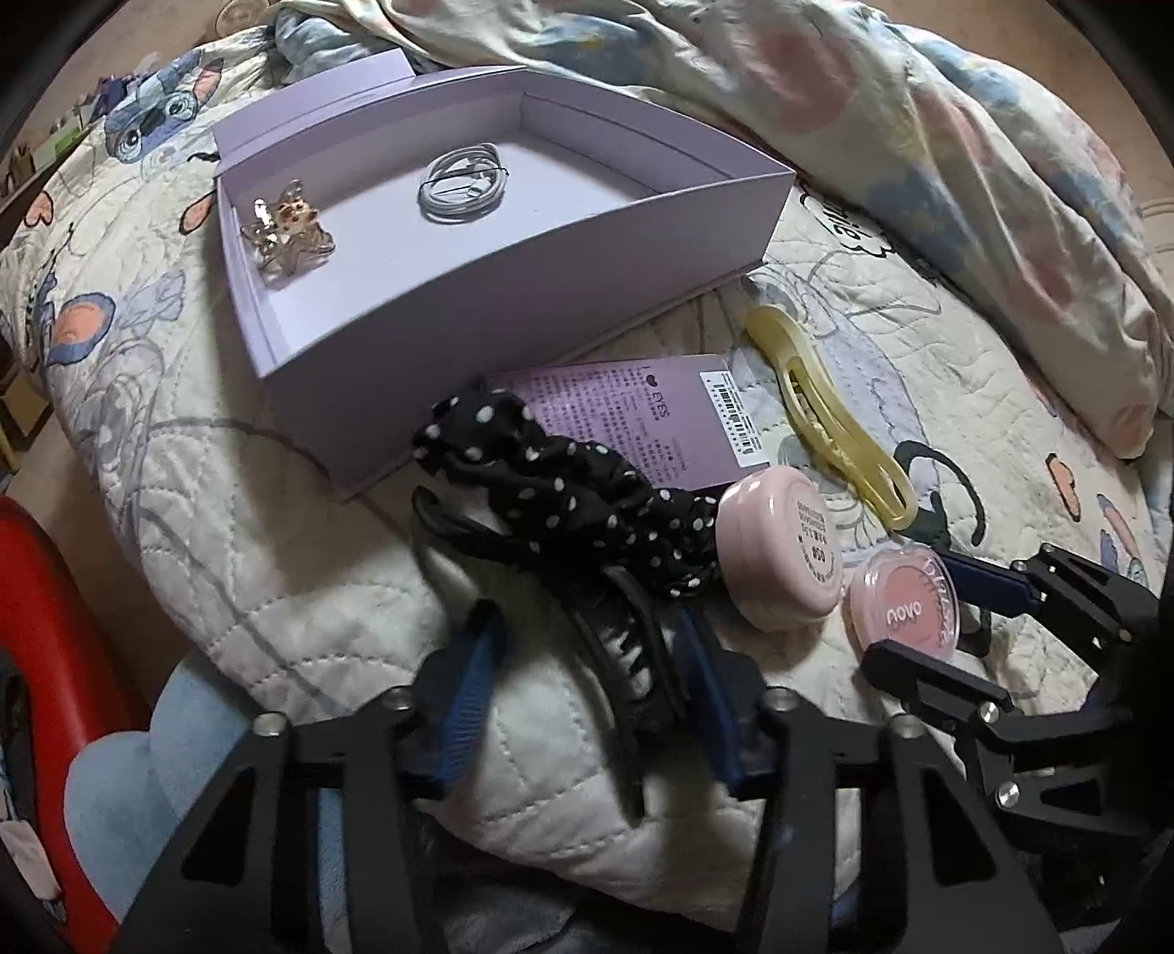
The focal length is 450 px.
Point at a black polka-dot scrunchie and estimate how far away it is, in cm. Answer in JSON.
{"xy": [577, 501], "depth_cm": 9.7}
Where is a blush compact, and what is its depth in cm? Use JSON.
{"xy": [780, 558], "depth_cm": 10.9}
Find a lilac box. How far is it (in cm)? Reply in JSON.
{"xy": [629, 207], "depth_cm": 11.4}
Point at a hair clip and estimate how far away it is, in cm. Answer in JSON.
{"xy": [287, 233], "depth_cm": 15.6}
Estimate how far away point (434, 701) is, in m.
0.079
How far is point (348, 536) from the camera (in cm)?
12.0
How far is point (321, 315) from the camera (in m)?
0.160
